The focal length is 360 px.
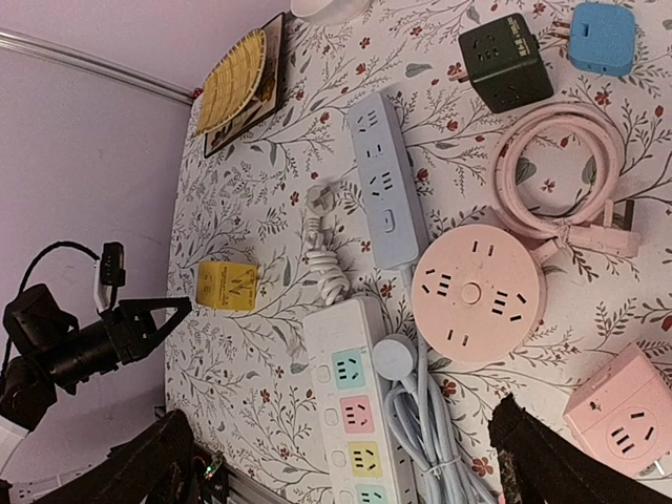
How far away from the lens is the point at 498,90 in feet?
0.770

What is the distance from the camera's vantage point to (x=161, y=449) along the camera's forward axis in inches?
2.92

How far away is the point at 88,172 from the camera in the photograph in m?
0.612

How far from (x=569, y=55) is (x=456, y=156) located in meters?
0.135

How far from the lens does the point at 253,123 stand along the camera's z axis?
0.497 m

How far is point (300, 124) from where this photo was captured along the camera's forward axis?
1.460ft

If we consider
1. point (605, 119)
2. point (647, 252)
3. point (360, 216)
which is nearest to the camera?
point (647, 252)

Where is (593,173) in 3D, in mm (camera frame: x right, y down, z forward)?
(187, -56, 211)

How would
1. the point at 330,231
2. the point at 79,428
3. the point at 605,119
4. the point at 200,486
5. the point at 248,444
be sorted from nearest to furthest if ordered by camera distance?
the point at 605,119, the point at 330,231, the point at 248,444, the point at 200,486, the point at 79,428

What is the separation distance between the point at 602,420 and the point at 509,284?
4.30 inches

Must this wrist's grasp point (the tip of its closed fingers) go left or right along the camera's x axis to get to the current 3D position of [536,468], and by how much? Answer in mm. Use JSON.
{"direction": "right", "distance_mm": 47}

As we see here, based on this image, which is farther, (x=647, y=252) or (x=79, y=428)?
(x=79, y=428)

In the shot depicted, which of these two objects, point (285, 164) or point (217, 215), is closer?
point (285, 164)

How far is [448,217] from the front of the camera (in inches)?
11.46

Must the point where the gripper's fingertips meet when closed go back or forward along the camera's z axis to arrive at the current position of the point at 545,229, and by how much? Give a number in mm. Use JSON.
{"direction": "forward", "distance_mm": 122}

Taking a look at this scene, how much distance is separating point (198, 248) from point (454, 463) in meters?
0.514

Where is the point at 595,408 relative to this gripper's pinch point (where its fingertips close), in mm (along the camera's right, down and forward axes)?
(139, 34, 54)

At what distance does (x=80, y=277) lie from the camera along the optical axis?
0.594 m

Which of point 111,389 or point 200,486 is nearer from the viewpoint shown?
point 200,486

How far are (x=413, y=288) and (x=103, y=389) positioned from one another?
68.8cm

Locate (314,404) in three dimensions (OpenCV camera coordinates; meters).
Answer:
(-0.025, 0.167, 0.364)

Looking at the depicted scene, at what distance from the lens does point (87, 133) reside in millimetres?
606

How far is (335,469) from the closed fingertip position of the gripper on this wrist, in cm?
25.3

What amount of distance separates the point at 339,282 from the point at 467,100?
0.681 ft

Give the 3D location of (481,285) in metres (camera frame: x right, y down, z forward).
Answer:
(0.100, 0.024, 0.236)

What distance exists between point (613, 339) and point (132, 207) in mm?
822

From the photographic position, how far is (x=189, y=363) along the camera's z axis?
57.0 cm
